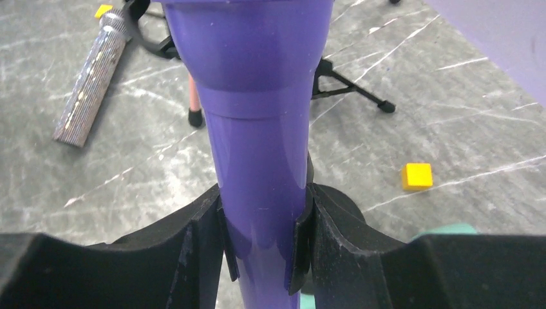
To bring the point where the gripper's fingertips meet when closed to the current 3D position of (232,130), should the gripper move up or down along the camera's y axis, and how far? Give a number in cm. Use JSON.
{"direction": "up", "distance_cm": 2.5}

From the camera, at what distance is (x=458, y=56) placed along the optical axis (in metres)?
0.376

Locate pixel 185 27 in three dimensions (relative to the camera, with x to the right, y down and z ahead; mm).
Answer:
(-21, -29, 64)

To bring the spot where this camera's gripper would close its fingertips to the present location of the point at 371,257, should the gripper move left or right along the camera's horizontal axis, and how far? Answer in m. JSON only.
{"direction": "right", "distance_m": 0.021}

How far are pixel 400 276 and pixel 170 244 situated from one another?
5.4 centimetres

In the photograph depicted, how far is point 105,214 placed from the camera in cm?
37.3

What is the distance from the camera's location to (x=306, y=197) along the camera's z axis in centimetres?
11.4

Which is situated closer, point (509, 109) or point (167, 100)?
point (509, 109)

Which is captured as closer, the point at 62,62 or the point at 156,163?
the point at 156,163

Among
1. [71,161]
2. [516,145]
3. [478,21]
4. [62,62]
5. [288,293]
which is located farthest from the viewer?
[62,62]

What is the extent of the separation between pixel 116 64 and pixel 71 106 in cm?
9.8

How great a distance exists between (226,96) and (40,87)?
56.4 cm

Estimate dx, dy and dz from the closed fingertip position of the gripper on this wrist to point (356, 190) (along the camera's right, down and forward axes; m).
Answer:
(0.100, 0.026, 0.187)

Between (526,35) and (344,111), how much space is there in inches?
8.68

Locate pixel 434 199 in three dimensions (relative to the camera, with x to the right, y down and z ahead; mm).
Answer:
(180, 54, 320)

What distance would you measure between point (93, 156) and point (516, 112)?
0.570 m

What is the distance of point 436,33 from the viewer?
393mm

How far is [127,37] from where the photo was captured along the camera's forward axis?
45.6 centimetres

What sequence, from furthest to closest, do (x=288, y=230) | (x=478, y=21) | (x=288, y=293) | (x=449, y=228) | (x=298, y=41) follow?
(x=478, y=21) > (x=449, y=228) > (x=288, y=293) > (x=288, y=230) > (x=298, y=41)

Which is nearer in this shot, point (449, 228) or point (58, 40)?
point (449, 228)

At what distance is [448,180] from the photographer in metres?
0.324

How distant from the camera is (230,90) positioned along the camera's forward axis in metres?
0.072

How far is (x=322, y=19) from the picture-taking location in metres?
0.070

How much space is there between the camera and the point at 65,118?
39.1 centimetres

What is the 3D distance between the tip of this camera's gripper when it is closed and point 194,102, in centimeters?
25.8

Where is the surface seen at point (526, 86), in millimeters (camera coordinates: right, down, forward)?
(310, -83, 345)

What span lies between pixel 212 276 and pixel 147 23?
50.6cm
